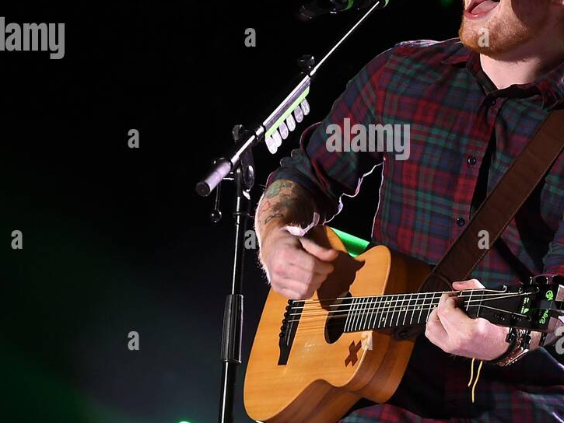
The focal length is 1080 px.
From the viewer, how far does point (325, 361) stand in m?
3.00

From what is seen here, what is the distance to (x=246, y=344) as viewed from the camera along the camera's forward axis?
15.2 feet

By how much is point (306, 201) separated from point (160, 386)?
1983 millimetres

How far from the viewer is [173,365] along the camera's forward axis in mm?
4962

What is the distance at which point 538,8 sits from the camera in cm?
292

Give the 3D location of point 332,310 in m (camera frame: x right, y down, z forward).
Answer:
(0.14, 0.28, 3.08)

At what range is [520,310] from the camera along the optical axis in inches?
95.5

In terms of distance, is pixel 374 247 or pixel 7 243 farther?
pixel 7 243

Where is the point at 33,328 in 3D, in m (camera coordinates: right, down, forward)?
(-1.07, 0.50, 4.80)

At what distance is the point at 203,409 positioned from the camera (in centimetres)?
486

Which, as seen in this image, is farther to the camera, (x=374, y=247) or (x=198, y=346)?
(x=198, y=346)

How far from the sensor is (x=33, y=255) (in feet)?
15.7

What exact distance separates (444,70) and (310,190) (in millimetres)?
562

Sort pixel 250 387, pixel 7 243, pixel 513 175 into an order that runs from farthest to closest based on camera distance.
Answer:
pixel 7 243 > pixel 250 387 > pixel 513 175

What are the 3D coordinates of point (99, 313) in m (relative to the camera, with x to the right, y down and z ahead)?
(-0.80, 0.45, 4.88)

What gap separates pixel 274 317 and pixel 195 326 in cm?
155

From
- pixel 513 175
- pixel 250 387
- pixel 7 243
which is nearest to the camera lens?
pixel 513 175

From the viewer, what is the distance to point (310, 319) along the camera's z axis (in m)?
3.20

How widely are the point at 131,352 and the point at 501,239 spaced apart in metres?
2.49

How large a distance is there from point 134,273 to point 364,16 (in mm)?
2117

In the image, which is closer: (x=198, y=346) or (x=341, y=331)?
(x=341, y=331)

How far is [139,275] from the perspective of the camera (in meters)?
4.90

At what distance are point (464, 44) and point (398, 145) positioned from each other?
34 centimetres
